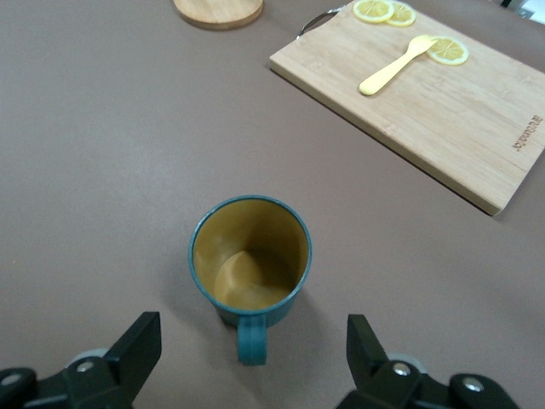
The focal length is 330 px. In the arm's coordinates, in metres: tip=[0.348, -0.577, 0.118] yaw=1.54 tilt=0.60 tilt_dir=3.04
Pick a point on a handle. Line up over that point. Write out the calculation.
Handle: at (252, 328)
Spot straight below the gripper: (256, 344)
Offset right in the image ≈ -0.002 m
Offset up in the image ≈ 0.009 m
Image right, in the arm's axes = (cos(yaw), sin(yaw)) = (cos(1.54), sin(1.54)) = (0.031, 1.000)
Image up, in the arm's axes = (-sin(yaw), cos(yaw)) = (-1.000, 0.031)
Move = offset right × image right + offset up × image up = -0.002 × (0.031, 1.000) + 0.009 × (-1.000, 0.031) = (-0.009, -0.002) m
New position = tip + move = (0.348, -0.577) + (-0.009, -0.002) = (0.339, -0.579) m
Length of the move = √((-0.009)² + (-0.002)²) = 0.009 m
Lined up before moving (within 0.02 m)? 0.009 < 0.02, so yes
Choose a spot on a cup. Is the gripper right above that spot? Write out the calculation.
Cup: at (250, 247)
Spot straight below the gripper: (256, 344)
Offset right in the image ≈ -0.007 m
Offset up in the image ≈ 0.096 m
Image right, in the arm's axes = (cos(yaw), sin(yaw)) = (cos(1.54), sin(1.54)) = (0.031, 1.000)
Image up, in the arm's axes = (-sin(yaw), cos(yaw)) = (-1.000, 0.031)
Move = offset right × image right + offset up × image up = -0.007 × (0.031, 1.000) + 0.096 × (-1.000, 0.031) = (-0.096, -0.004) m
New position = tip + move = (0.348, -0.577) + (-0.096, -0.004) = (0.252, -0.581) m
Length of the move = √((-0.096)² + (-0.004)²) = 0.096 m
Lined up (within 0.02 m)? 0.096 ≥ 0.02, so no
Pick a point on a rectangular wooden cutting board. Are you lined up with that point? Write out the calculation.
Rectangular wooden cutting board: at (466, 121)
Spot straight below the gripper: (256, 344)
Offset right in the image ≈ 0.245 m
Offset up in the image ≈ 0.250 m
Image right, in the arm's axes = (cos(yaw), sin(yaw)) = (cos(1.54), sin(1.54)) = (0.031, 1.000)
Image up, in the arm's axes = (-sin(yaw), cos(yaw)) = (-1.000, 0.031)
Move = offset right × image right + offset up × image up = 0.245 × (0.031, 1.000) + 0.250 × (-1.000, 0.031) = (-0.242, 0.253) m
New position = tip + move = (0.348, -0.577) + (-0.242, 0.253) = (0.106, -0.324) m
Length of the move = √((-0.242)² + 0.253²) = 0.350 m
Lined up (within 0.02 m)? 0.350 ≥ 0.02, so no
